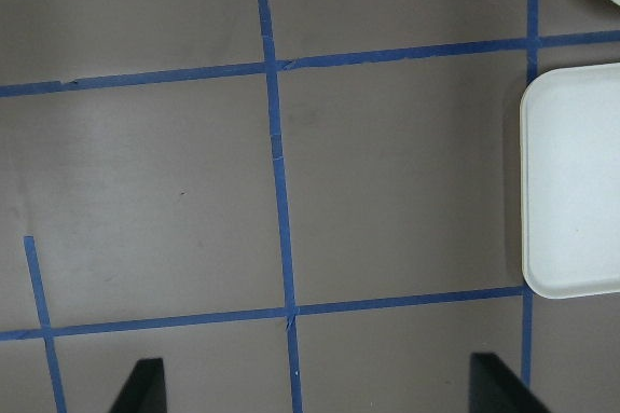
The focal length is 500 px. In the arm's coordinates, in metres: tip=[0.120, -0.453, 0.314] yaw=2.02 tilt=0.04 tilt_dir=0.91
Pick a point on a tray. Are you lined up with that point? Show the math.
Tray: pixel (577, 187)
Where the gripper would land: (286, 201)
Offset right in the image: about 0.279 m
Offset up in the image: about 0.008 m
Image right, in the arm's axes = (cos(yaw), sin(yaw)) = (cos(2.02), sin(2.02)) = (-0.434, 0.901)
Image up, in the arm's axes = (-sin(yaw), cos(yaw)) = (-0.901, -0.434)
Move = offset right * image right + offset up * image up = 0.279 * (-0.434, 0.901) + 0.008 * (-0.901, -0.434) = (-0.128, 0.248) m
Goal = tip + move = (0.120, -0.453) + (-0.128, 0.248) = (-0.008, -0.205) m
Length of the move = sqrt((-0.128)^2 + 0.248^2) = 0.279 m
Lined up (within 0.02 m)? 0.279 >= 0.02, so no
